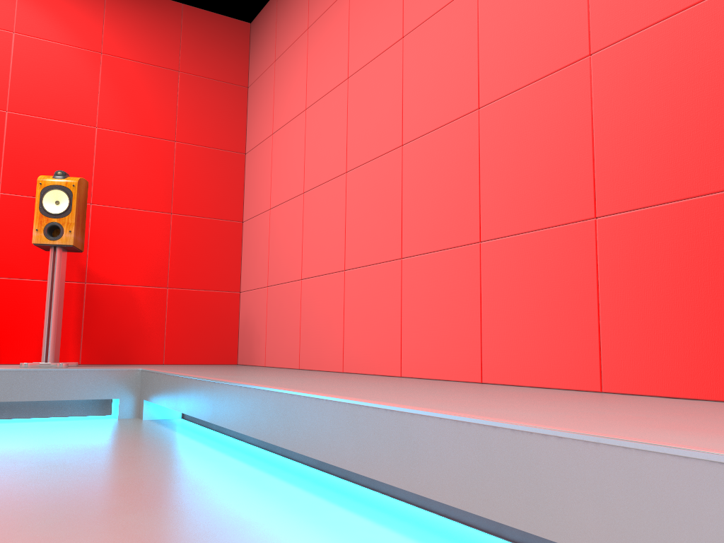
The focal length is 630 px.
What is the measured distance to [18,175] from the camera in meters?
3.75

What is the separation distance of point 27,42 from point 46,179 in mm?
1109

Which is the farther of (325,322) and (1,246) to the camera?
(1,246)

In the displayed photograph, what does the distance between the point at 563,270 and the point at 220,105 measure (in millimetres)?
3228

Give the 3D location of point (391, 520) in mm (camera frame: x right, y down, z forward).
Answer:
(63, 531, 1340)

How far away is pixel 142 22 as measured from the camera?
422 centimetres

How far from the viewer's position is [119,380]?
3.18 m

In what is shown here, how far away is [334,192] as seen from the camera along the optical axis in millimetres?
3268

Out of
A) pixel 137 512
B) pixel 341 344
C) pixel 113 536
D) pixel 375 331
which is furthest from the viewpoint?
pixel 341 344

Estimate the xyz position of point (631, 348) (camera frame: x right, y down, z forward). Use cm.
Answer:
(73, 21, 169)

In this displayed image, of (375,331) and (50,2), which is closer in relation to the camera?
(375,331)

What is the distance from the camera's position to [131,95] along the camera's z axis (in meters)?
4.14

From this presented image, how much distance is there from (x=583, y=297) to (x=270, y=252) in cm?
246

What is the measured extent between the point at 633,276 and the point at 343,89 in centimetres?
201

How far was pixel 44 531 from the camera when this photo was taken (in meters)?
1.22

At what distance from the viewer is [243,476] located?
178cm

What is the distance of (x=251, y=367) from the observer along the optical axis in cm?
380

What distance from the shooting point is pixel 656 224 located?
1.65 m

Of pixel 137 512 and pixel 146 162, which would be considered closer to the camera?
pixel 137 512

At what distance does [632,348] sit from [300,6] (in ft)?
10.00

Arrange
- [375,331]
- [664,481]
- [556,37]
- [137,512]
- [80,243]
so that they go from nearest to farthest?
[664,481], [137,512], [556,37], [375,331], [80,243]

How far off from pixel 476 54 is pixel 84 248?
2.74 meters

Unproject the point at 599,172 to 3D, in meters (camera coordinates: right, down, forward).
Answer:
(0.69, -0.29, 1.83)
